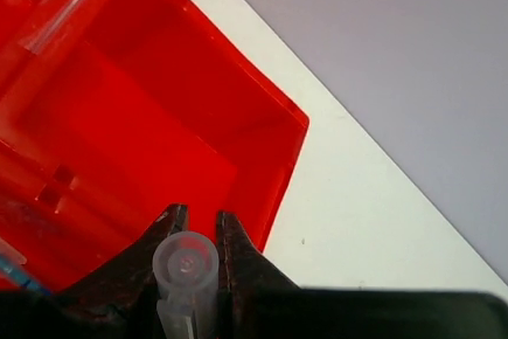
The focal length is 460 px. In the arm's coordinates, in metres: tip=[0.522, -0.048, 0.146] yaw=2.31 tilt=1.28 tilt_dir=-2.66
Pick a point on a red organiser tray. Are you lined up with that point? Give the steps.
Red organiser tray: at (29, 89)
Spot straight below the gripper: (53, 253)
Offset right in the image: about -0.045 m
Offset up in the image: about 0.050 m
Image right, in the arm's axes = (cos(yaw), sin(yaw)) = (cos(2.31), sin(2.31)) = (-0.674, 0.739)
Image up, in the arm's axes = (-sin(yaw), cos(yaw)) = (-0.739, -0.674)
Move = offset right * image right + offset up * image up = -0.045 * (-0.674, 0.739) + 0.050 * (-0.739, -0.674) = (-0.007, -0.067) m
Goal = tip + move = (0.522, -0.048) + (-0.007, -0.067) = (0.515, -0.115) m
Distance to move = sqrt((-0.007)^2 + (-0.067)^2) = 0.067 m
Lined up (within 0.02 m)? 0.067 >= 0.02, so no
